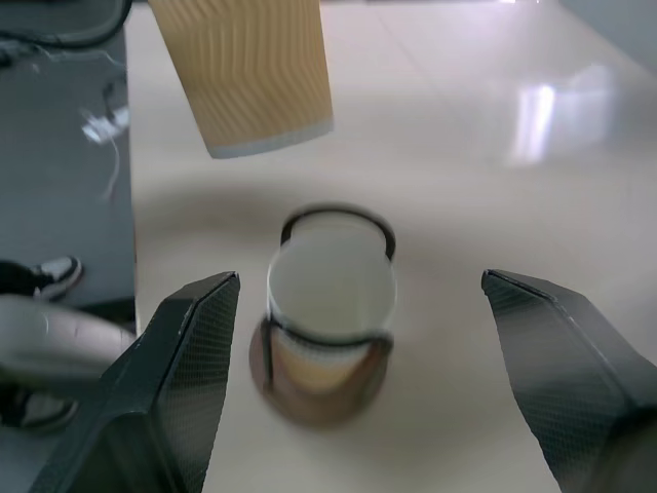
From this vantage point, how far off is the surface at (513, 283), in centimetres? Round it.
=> 9 centimetres.
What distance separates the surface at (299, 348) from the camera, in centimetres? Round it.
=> 20 centimetres.
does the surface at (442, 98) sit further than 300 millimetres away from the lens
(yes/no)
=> Yes.
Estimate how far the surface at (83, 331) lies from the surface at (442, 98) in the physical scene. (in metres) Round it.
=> 0.52 metres.
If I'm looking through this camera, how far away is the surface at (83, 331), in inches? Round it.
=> 18 inches.
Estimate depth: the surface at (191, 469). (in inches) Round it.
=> 3 inches.
